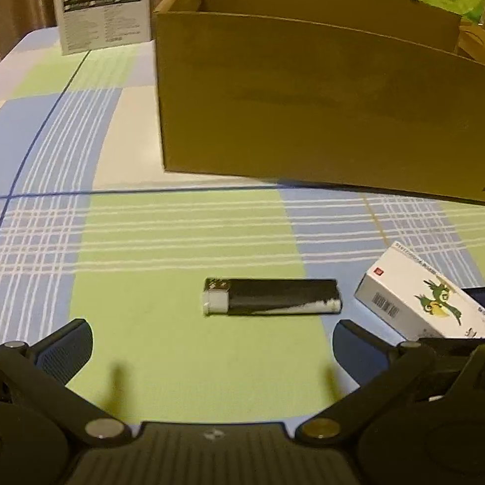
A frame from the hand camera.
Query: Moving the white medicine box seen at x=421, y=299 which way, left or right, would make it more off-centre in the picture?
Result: Right
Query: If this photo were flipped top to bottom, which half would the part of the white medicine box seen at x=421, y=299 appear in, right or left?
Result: Right
